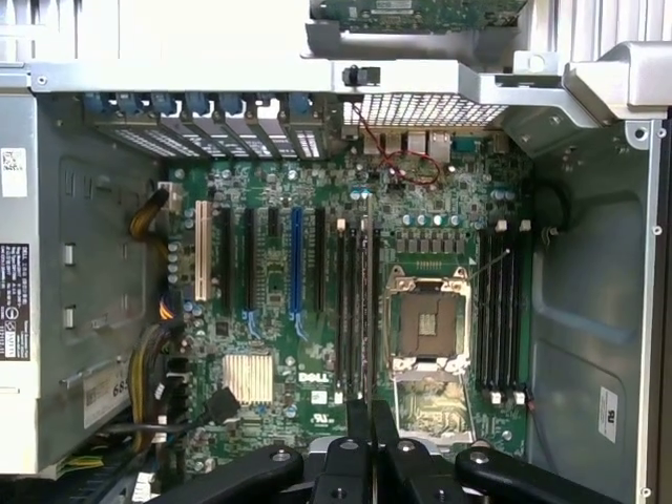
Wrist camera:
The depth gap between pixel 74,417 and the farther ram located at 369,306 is 110 mm.
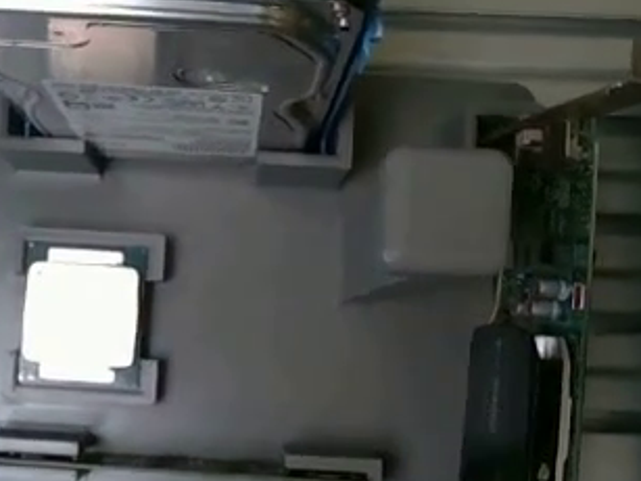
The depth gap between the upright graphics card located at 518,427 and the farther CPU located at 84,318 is 42 mm.
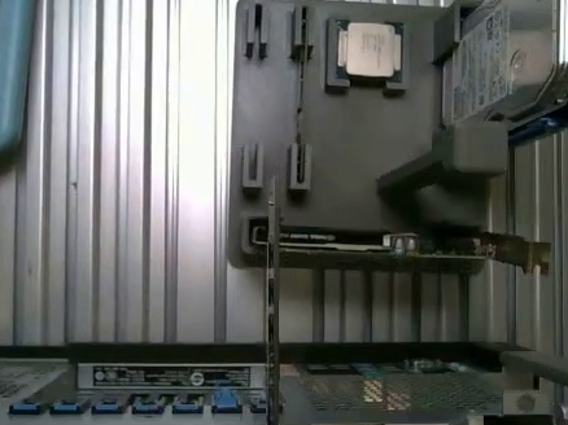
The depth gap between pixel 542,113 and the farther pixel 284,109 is 109 mm.
